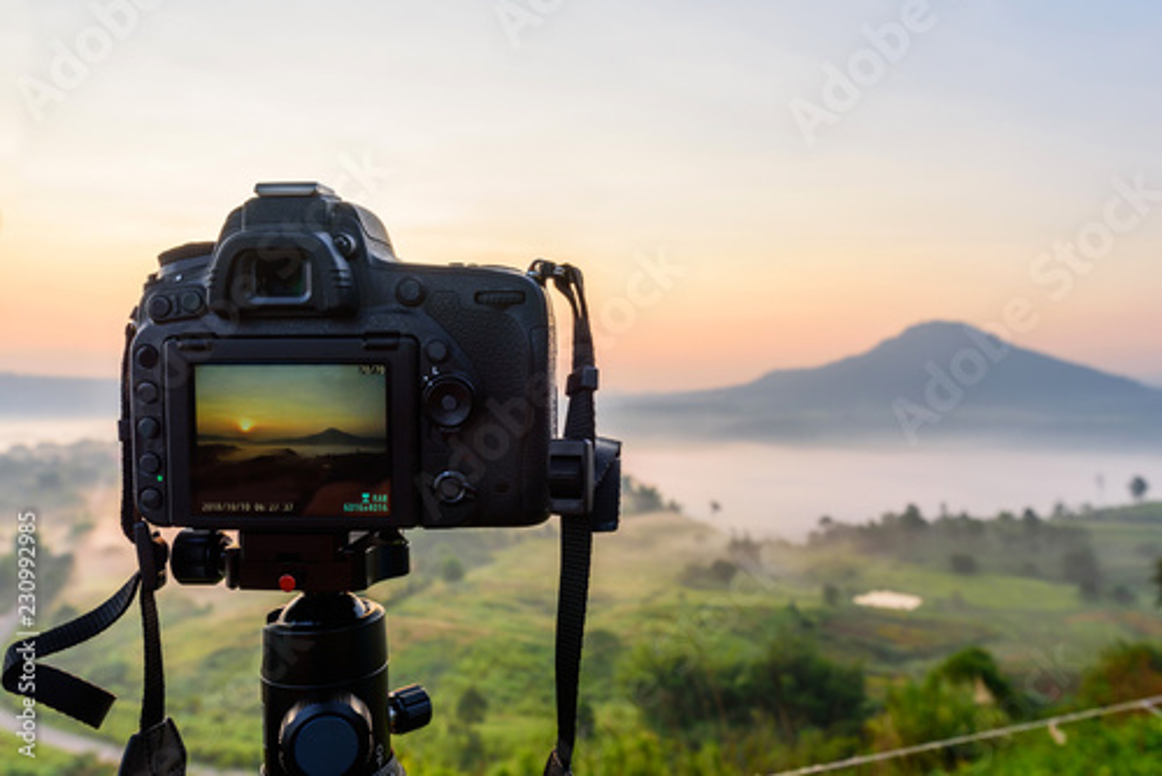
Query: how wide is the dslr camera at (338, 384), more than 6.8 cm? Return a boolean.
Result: True
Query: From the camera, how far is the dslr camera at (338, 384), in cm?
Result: About 44.4 cm.
